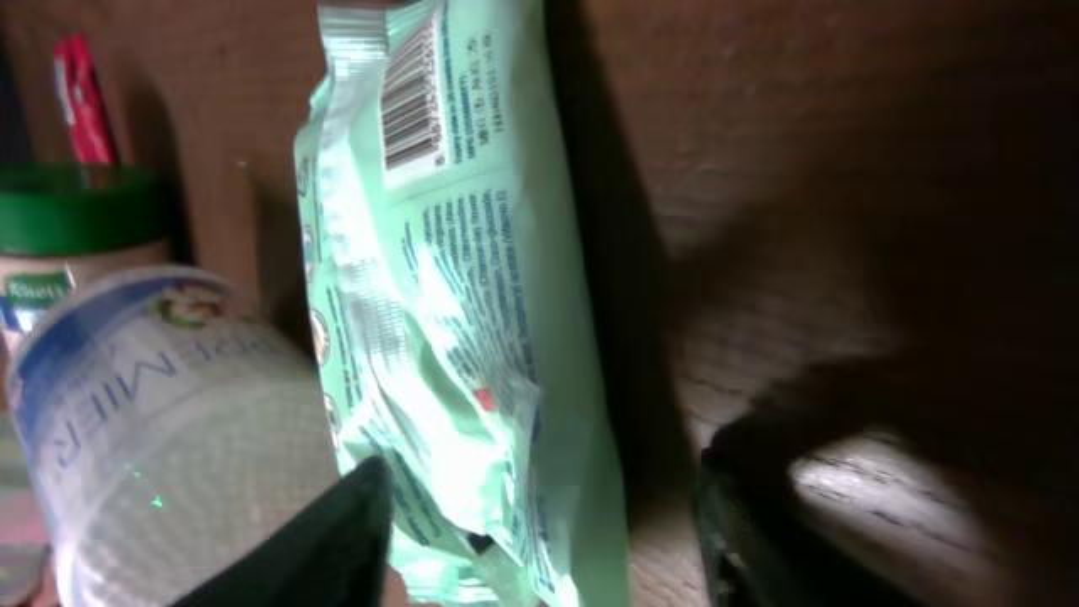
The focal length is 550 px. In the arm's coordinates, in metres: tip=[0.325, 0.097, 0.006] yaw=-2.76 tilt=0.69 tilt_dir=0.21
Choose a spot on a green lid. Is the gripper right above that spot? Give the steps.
Green lid: pixel (80, 209)
Where the gripper would land: (533, 502)
Offset right in the image ≈ -0.220 m
Offset up in the image ≈ 0.030 m
Image right, in the arm's axes = (cos(yaw), sin(yaw)) = (cos(-2.76), sin(-2.76)) = (-0.928, -0.372)
Image up, in the arm's axes = (-sin(yaw), cos(yaw)) = (0.372, -0.928)
Move = offset right * image right + offset up * image up = -0.220 * (-0.928, -0.372) + 0.030 * (0.372, -0.928) = (0.215, 0.054) m
New position = tip + move = (0.325, 0.097) + (0.215, 0.054) = (0.540, 0.151) m
Distance to move = sqrt(0.215^2 + 0.054^2) = 0.222 m
Lined up (within 0.02 m)? 0.222 >= 0.02, so no
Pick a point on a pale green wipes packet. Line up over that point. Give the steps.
Pale green wipes packet: pixel (447, 289)
Where the gripper would land: (533, 502)
Offset right in the image ≈ -0.013 m
Offset up in the image ≈ 0.037 m
Image right, in the arm's axes = (cos(yaw), sin(yaw)) = (cos(-2.76), sin(-2.76)) = (-0.928, -0.372)
Image up, in the arm's axes = (-sin(yaw), cos(yaw)) = (0.372, -0.928)
Move = offset right * image right + offset up * image up = -0.013 * (-0.928, -0.372) + 0.037 * (0.372, -0.928) = (0.026, -0.029) m
New position = tip + move = (0.325, 0.097) + (0.026, -0.029) = (0.351, 0.068) m
Distance to move = sqrt(0.026^2 + (-0.029)^2) = 0.039 m
Lined up already (within 0.02 m)? 0.039 >= 0.02, so no
